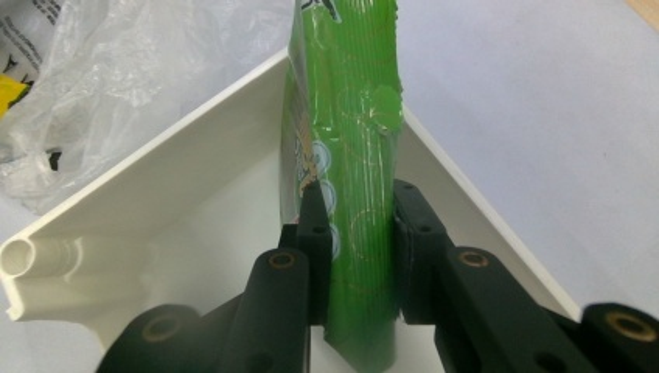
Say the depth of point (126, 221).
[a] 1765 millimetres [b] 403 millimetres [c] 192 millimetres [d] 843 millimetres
[c]
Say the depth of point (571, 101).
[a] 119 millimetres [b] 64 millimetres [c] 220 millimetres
[c]
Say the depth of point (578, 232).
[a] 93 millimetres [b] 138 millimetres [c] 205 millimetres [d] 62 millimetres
[c]
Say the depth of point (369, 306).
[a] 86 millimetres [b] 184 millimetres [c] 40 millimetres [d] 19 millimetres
[a]
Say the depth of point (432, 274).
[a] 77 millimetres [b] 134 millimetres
[a]
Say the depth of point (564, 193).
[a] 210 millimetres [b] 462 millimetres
[a]
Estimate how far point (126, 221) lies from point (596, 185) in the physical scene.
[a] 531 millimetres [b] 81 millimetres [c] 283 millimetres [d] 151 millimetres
[c]
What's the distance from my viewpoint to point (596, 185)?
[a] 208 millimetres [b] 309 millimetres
[a]
